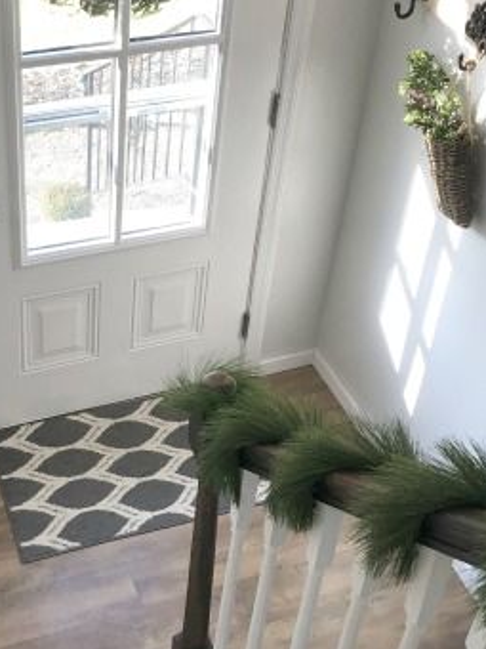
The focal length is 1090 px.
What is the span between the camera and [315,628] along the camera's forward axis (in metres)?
2.92

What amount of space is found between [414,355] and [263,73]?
0.93 m

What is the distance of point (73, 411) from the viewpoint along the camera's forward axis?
3.50m

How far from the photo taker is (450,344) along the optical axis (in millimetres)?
3073

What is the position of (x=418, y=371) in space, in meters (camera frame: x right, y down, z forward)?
(0.51, 0.14, 3.25)

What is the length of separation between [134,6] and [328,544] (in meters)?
1.81

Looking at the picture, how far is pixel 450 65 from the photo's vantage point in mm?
2871

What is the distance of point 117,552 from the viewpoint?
3.10 m

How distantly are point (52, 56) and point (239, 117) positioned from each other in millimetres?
596

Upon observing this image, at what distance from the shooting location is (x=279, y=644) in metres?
2.91

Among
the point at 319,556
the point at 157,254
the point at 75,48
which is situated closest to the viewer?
the point at 319,556

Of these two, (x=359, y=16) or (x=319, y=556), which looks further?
(x=359, y=16)

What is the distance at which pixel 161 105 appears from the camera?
9.89ft

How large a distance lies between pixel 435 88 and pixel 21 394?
153 centimetres

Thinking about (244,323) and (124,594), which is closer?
(124,594)

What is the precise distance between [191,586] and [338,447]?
0.86 metres

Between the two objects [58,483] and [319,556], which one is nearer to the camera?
[319,556]

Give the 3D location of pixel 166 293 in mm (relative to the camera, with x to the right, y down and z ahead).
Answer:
(-239, -99, 3409)

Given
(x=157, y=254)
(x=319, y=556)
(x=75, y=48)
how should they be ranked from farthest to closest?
(x=157, y=254), (x=75, y=48), (x=319, y=556)

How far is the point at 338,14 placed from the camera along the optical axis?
3.07 m

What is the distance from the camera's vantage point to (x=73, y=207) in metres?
3.10

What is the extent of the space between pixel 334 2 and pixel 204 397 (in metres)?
1.78

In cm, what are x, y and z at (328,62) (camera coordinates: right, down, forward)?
(24, -75, 315)
